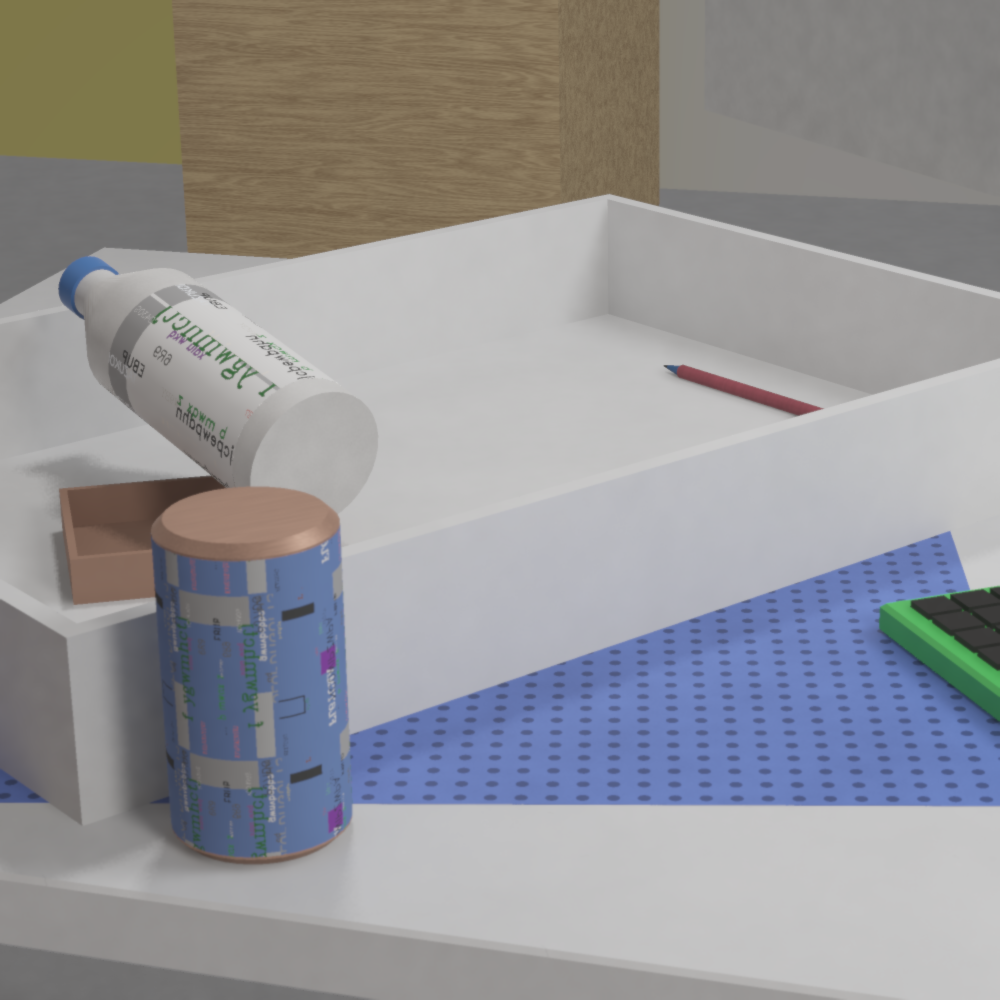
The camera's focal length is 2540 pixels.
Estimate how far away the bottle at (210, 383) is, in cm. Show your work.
Physical size: about 6.7 cm
Endpoints: (169, 440), (254, 323)
Apparent size = sqrt((254 - 169)^2 + (440 - 323)^2) = 145 px
Distance from the camera = focal length * physical size / apparent size = 2540 * 6.7 / 145 = 117.4 cm
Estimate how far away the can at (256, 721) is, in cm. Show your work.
Physical size: about 13.4 cm
Endpoints: (243, 487), (264, 863)
Apparent size = sqrt((264 - 243)^2 + (863 - 487)^2) = 377 px
Distance from the camera = focal length * physical size / apparent size = 2540 * 13.4 / 377 = 90.3 cm
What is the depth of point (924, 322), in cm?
135.7
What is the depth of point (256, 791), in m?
0.89
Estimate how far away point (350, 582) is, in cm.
98.5
